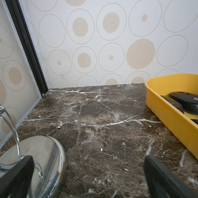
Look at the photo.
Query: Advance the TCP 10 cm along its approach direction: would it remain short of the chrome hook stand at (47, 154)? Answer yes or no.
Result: No.
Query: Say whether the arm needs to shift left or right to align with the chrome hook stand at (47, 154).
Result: Left.
